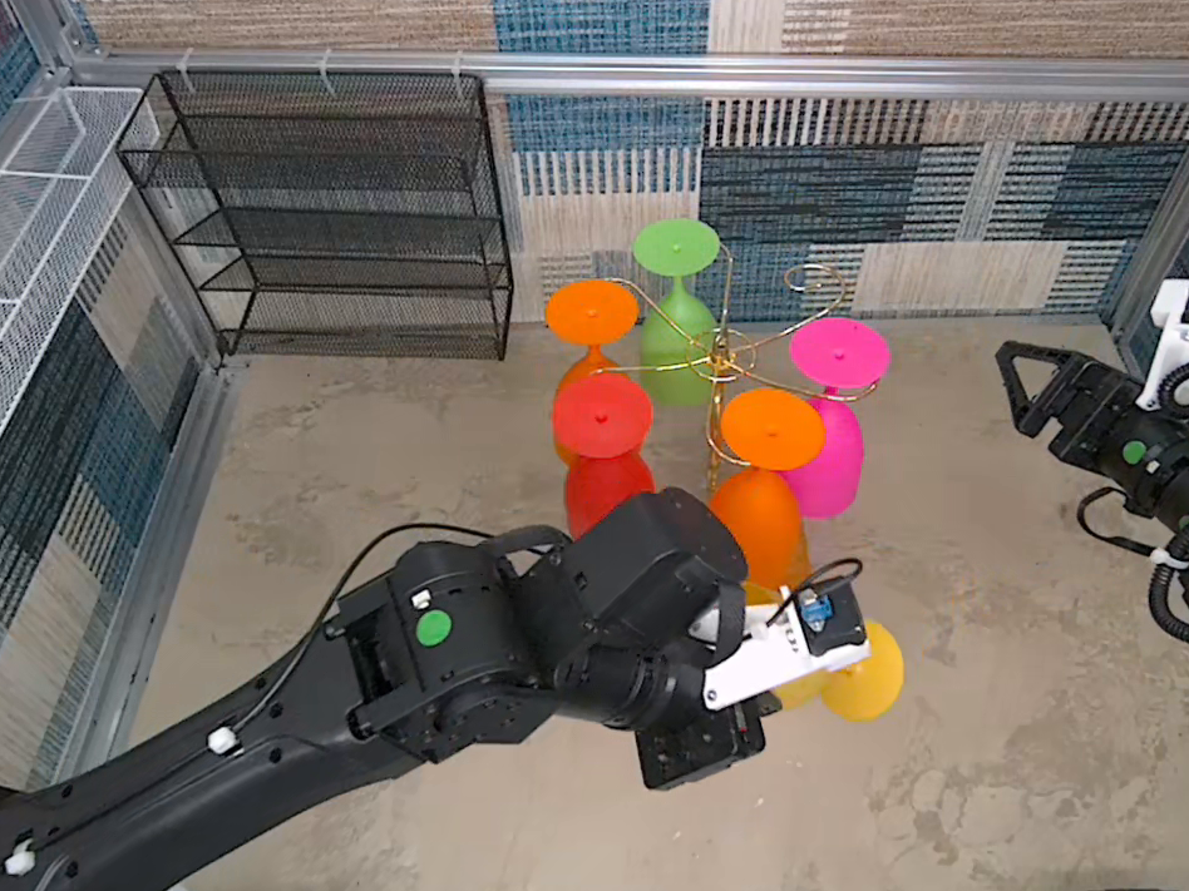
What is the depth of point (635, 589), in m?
0.414
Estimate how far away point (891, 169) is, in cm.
110.4
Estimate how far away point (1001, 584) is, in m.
1.000
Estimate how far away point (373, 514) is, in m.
1.068
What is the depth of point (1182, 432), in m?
0.610
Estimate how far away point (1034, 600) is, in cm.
98.4
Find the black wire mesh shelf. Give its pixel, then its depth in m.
(321, 214), 1.127 m
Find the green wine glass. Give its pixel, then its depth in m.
(676, 369), 0.773 m
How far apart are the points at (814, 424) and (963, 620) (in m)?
0.394
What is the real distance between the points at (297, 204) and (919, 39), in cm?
71.8
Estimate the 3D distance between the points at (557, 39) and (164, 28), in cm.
38.7
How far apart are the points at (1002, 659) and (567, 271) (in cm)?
67.6
